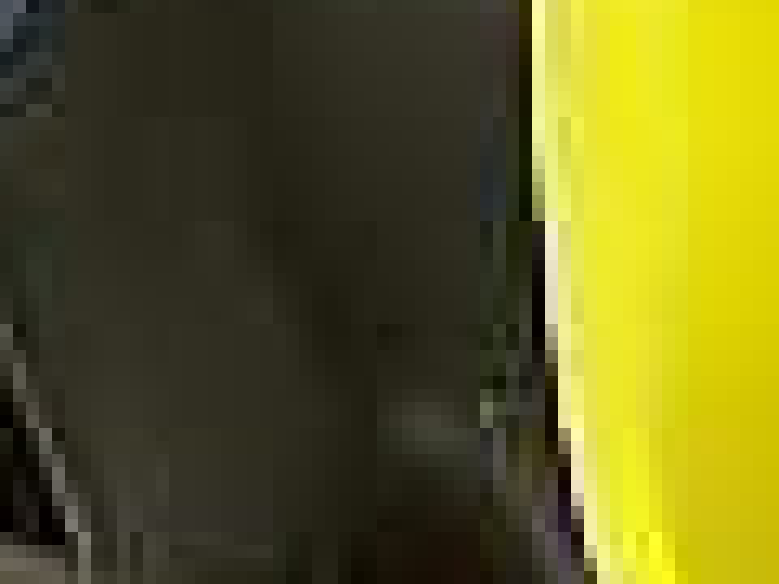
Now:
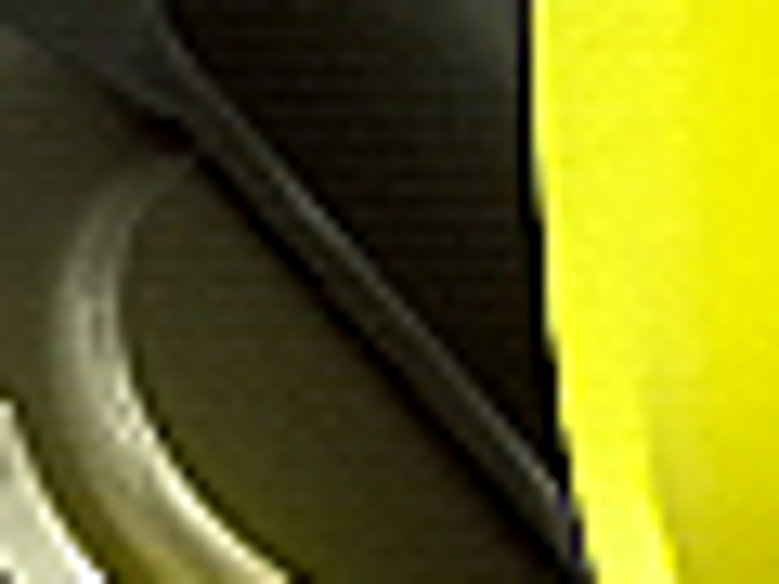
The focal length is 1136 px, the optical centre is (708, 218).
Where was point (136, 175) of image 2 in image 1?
out of view
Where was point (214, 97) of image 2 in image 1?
out of view
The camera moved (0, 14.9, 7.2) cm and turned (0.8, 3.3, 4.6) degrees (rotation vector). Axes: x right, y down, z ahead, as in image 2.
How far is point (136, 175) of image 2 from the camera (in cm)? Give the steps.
Match in image 1: out of view, so can't triangulate
Depth ≈ 20.0 cm
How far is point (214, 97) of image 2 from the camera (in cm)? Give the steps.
Match in image 1: out of view, so can't triangulate
Depth ≈ 19.9 cm
